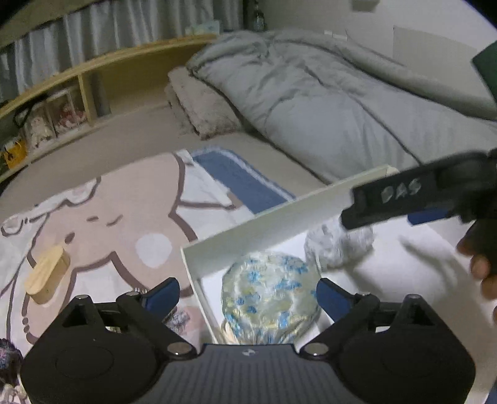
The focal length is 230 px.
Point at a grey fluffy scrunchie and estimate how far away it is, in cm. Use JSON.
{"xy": [335, 245], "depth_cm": 20.8}
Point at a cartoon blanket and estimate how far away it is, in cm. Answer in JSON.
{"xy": [109, 218], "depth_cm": 32.1}
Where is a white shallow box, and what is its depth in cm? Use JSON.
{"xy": [245, 230], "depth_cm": 22.9}
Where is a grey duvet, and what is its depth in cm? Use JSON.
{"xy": [326, 103], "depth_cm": 41.8}
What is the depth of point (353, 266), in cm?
22.6
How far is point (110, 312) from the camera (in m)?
0.082
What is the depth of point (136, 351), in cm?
5.4
